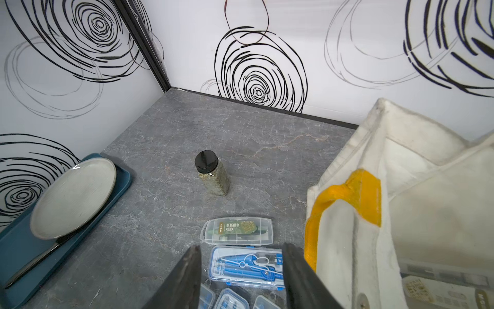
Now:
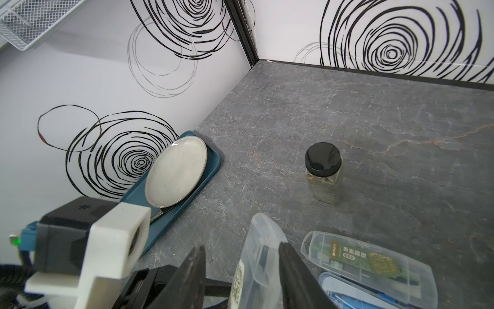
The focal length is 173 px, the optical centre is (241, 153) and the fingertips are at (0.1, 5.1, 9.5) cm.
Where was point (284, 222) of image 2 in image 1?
[190, 217]
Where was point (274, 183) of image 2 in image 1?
[182, 189]
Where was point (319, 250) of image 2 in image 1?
[212, 232]
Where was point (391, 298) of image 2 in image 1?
[252, 246]
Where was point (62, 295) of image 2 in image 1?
out of view
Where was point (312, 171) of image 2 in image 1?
[200, 171]
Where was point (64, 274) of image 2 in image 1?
out of view
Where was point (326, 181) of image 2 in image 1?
[211, 176]
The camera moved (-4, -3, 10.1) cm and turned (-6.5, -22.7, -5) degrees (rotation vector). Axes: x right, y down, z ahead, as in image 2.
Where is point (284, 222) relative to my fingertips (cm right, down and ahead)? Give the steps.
Match in image 1: (190, 217)
Lens distortion: small
Corrected for the turn = (190, 217) rotated by (6.5, 22.7, 5) degrees = (256, 192)
Parallax in y = 192 - 222 = -30 px
Pixels from centre = 192 - 153 = 39 px
Depth = (focal length * move down - pixels from centre * move ahead) / parallax = (173 * (-3) - 39 * 10.1) / (-30) = (-519 - 393.9) / (-30) = -912.9 / (-30) = 30.4 cm
Right of the camera: about 7.6 cm
Down from the camera: about 11.3 cm
Offset = (right, down, depth) - fingertips = (7.6, 11.3, 30.4) - (0.1, 5.1, 9.5) = (7.5, 6.2, 20.9) cm
Between the fingers? no
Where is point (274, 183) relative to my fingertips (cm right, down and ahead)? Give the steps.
Match in image 1: (182, 189)
Lens distortion: small
Corrected for the turn = (182, 189) rotated by (6.5, 22.7, 5) degrees = (251, 165)
Parallax in x = 251 - 274 = -23 px
Pixels from centre = 251 - 241 = 10 px
Depth = (focal length * move right - pixels from centre * move ahead) / parallax = (173 * (-4) - 10 * 10.1) / (-23) = (-692 - 101) / (-23) = -793 / (-23) = 34.5 cm
Right of the camera: about 6.6 cm
Down from the camera: about 5.6 cm
Offset = (right, down, depth) - fingertips = (6.6, 5.6, 34.5) - (0.1, 5.1, 9.5) = (6.5, 0.5, 25.0) cm
Between the fingers? no
